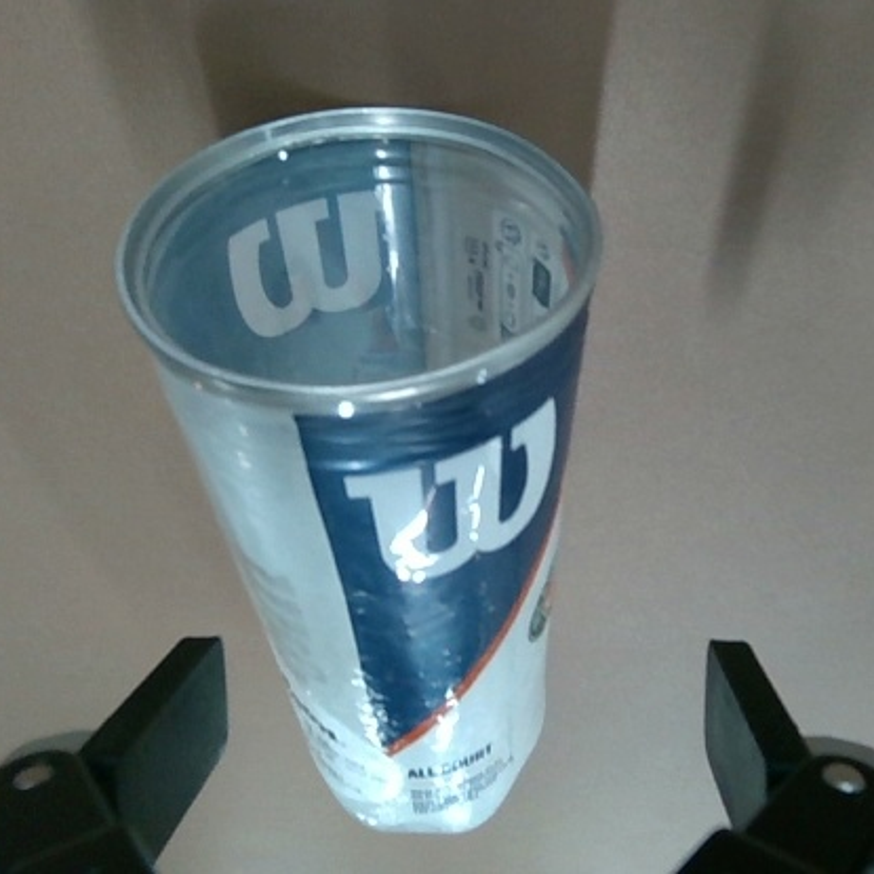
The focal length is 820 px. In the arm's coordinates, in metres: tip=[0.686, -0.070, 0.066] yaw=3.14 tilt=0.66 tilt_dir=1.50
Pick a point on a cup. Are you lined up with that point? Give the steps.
Cup: at (354, 285)
Spot straight below the gripper: (467, 679)
Gap right in the image ≈ -0.027 m
Gap up in the image ≈ 0.053 m
Image right, in the arm's axes = (cos(yaw), sin(yaw)) = (cos(3.14), sin(3.14)) = (-1.000, 0.002)
Image up, in the arm's axes = (-sin(yaw), cos(yaw)) = (-0.002, -1.000)
Move = gap right × image right + gap up × image up = -0.027 × (-1.000, 0.002) + 0.053 × (-0.002, -1.000) = (0.027, -0.053) m
New position = tip + move = (0.686, -0.070) + (0.027, -0.053) = (0.713, -0.123) m
Distance to move = √(0.027² + (-0.053)²) = 0.059 m
Lined up (within 0.02 m)? 0.059 ≥ 0.02, so no
